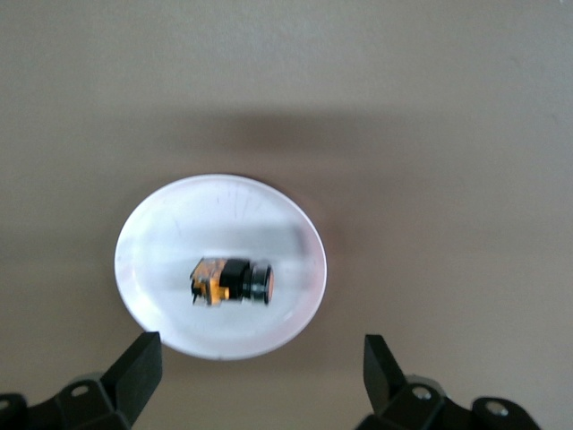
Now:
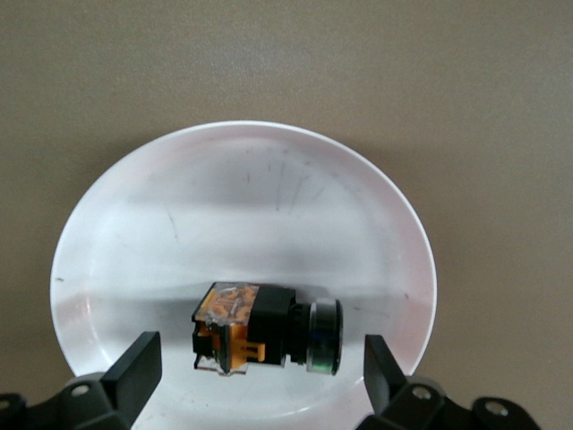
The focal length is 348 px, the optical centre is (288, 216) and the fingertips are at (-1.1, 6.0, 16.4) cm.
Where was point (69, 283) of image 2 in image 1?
[123, 260]
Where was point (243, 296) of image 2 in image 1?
[218, 264]
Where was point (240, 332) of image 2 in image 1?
[215, 284]
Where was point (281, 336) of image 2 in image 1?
[236, 285]
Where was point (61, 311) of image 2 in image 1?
[120, 275]
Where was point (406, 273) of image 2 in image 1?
[309, 250]
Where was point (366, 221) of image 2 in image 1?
[287, 221]
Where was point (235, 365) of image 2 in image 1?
[214, 302]
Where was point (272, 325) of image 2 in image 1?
[232, 280]
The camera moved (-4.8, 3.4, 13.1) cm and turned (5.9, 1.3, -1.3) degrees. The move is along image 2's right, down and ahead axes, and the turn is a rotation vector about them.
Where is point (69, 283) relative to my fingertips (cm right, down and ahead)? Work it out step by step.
Same point in image 1: (123, 260)
Lens distortion: small
Corrected for the turn = (123, 260) rotated by (-5.9, -1.3, 1.3) degrees = (109, 294)
Parallax in x = 109 - 69 = 40 px
Pixels from centre = 109 - 288 = -179 px
Depth = (focal length * move right - pixels from centre * move ahead) / parallax = (348 * (-4.8) - (-179) * 13.1) / 40 = (-1670.4 - (-2344.9)) / 40 = 674.5 / 40 = 16.9 cm
Right of the camera = (x - centre x) * depth / focal length = (69 - 288) * 16.9 / 348 = -10.6 cm
Down from the camera = (y - centre y) * depth / focal length = (283 - 216) * 16.9 / 348 = 3.3 cm
From the fingertips = (right, down, depth) - fingertips = (-10.6, 3.3, 16.9) - (-1.1, 6.0, 16.4) = (-9.5, -2.7, 0.5) cm
Between the fingers? no
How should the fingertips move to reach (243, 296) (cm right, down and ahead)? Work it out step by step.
Same point in image 1: (218, 264)
Lens distortion: small
Corrected for the turn = (218, 264) rotated by (-5.9, -1.3, 1.3) degrees = (207, 300)
Parallax in x = 207 - 243 = -36 px
Pixels from centre = 207 - 288 = -81 px
Depth = (focal length * move right - pixels from centre * move ahead) / parallax = (348 * (-4.8) - (-81) * 13.1) / (-36) = (-1670.4 - (-1061.1)) / (-36) = -609.3 / (-36) = 16.9 cm
Right of the camera = (x - centre x) * depth / focal length = (243 - 288) * 16.9 / 348 = -2.2 cm
Down from the camera = (y - centre y) * depth / focal length = (296 - 216) * 16.9 / 348 = 3.9 cm
From the fingertips = (right, down, depth) - fingertips = (-2.2, 3.9, 16.9) - (-1.1, 6.0, 16.4) = (-1.1, -2.1, 0.5) cm
Between the fingers? no
